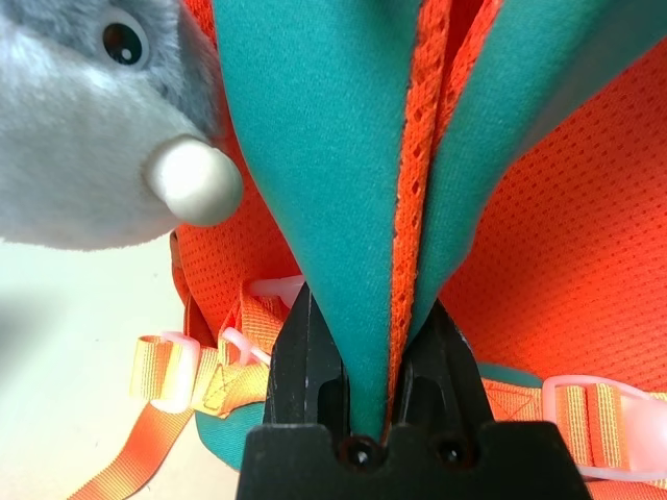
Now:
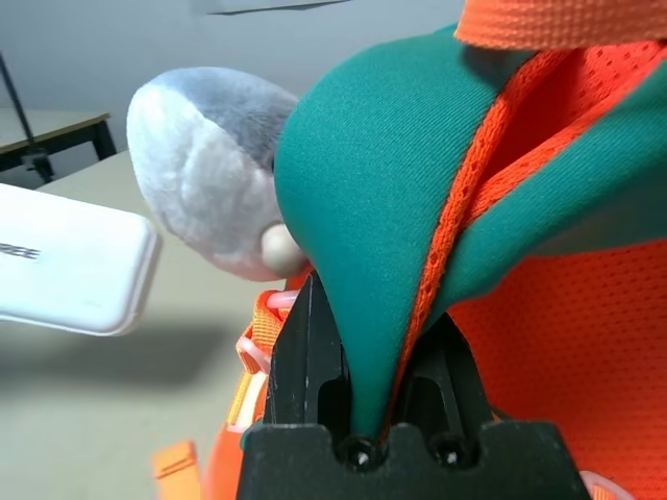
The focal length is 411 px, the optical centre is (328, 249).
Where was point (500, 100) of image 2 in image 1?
moved
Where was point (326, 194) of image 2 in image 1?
moved
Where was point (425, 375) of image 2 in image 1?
on the gripper
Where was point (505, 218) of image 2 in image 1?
moved
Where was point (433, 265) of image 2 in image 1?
moved
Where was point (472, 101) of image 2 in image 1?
moved
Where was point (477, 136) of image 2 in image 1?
moved
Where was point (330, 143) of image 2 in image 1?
moved
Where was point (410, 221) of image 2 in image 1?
moved
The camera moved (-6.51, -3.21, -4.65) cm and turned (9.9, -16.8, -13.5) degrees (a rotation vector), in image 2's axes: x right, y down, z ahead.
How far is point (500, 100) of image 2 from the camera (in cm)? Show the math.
Same point in image 1: it moved, so can't triangulate
Estimated depth ≈ 6.9 cm
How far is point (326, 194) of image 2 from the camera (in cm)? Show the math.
Same point in image 1: it moved, so can't triangulate
Estimated depth ≈ 8.0 cm
